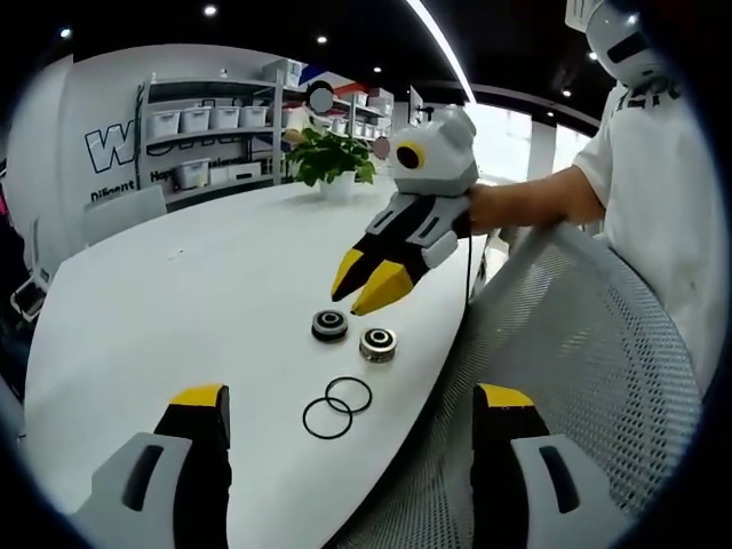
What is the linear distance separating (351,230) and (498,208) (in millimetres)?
430

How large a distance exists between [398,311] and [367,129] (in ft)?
13.296

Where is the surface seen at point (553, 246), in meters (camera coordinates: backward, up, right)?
(-0.226, 0.039, 0.233)

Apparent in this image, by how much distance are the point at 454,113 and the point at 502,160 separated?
5.743m

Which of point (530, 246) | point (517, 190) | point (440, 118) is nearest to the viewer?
point (440, 118)

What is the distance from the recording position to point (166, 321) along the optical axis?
263 millimetres

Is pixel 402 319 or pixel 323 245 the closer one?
pixel 402 319

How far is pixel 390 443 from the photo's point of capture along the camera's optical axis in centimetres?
17.0

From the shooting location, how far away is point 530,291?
233mm

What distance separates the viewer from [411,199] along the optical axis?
222 millimetres

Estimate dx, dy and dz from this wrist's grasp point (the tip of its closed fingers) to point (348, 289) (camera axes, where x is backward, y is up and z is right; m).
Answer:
(-0.093, 0.049, -0.015)

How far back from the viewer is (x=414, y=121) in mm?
1794

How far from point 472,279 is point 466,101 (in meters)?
5.899

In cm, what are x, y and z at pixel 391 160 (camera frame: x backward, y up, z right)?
(-20.1, 10.7, 2.7)

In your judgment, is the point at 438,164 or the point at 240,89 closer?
the point at 438,164

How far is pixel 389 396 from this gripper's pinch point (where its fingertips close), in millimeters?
115

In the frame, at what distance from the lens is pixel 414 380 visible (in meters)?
0.231

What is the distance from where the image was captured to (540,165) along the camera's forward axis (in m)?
3.859

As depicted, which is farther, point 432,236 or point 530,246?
point 530,246

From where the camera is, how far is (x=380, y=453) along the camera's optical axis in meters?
0.161

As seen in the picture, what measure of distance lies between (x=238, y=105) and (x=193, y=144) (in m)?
0.750

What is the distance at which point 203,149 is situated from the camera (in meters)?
1.970

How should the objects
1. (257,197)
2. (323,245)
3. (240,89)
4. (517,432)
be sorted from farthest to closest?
(240,89)
(257,197)
(323,245)
(517,432)

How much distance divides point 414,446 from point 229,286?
13.77 inches

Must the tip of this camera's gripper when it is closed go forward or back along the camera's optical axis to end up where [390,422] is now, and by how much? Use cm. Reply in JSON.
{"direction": "forward", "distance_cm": 7.3}

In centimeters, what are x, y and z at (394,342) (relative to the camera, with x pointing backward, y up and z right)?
(-25.4, -6.9, 3.5)

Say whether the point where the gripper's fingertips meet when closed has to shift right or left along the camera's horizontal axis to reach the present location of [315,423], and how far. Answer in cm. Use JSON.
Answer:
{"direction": "left", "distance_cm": 4.4}
